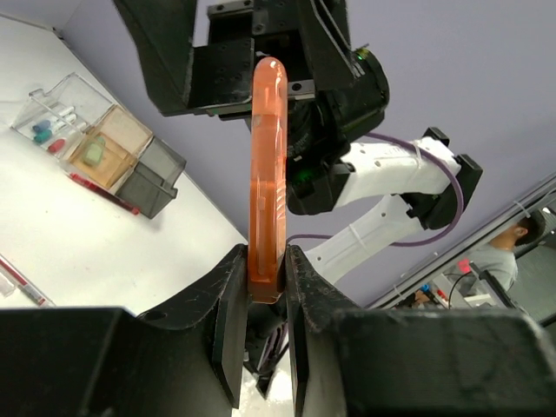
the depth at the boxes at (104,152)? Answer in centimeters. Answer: 51.3 cm.
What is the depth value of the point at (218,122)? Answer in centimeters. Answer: 81.5 cm.
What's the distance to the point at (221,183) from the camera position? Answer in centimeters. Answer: 85.2 cm.
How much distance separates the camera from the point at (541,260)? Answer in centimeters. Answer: 376.6 cm.
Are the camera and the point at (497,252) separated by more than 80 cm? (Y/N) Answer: Y.
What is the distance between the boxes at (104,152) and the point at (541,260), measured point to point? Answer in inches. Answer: 181.1 in.
